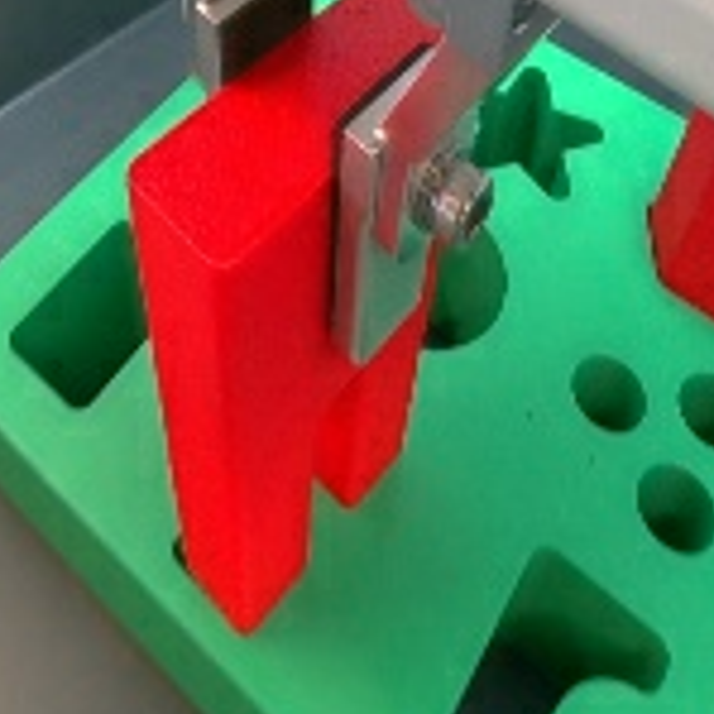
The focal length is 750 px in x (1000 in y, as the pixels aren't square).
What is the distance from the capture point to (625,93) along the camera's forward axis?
0.30 m

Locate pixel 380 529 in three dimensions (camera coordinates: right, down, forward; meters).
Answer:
(0.006, 0.035, 0.203)

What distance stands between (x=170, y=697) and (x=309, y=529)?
72mm

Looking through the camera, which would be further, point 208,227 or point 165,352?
point 165,352

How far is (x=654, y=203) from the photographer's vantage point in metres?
0.27

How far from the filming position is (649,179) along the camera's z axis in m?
0.28

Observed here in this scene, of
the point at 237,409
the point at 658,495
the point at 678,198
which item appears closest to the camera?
the point at 237,409

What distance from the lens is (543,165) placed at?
30.9 centimetres

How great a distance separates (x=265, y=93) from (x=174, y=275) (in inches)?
1.16

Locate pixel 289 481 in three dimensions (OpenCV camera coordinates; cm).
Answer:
(-1.5, 2.1, 16.9)

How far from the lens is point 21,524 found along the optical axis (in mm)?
244

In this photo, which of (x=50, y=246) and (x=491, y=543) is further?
(x=50, y=246)

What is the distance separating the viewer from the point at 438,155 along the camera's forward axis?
0.12 meters

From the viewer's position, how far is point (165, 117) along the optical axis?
0.886 feet

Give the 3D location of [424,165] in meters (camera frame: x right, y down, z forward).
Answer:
(0.010, -0.022, 0.120)

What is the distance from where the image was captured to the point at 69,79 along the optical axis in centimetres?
35.5

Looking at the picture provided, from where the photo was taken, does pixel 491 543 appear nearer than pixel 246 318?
No

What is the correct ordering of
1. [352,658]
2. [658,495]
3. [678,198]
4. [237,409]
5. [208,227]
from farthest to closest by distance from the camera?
[678,198], [658,495], [352,658], [237,409], [208,227]

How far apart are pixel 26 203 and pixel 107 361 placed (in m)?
0.08

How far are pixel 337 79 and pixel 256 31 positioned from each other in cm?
1.6

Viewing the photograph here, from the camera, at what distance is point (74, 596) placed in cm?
23.4

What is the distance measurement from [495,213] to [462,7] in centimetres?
16.2

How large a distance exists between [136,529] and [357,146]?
11.3 cm
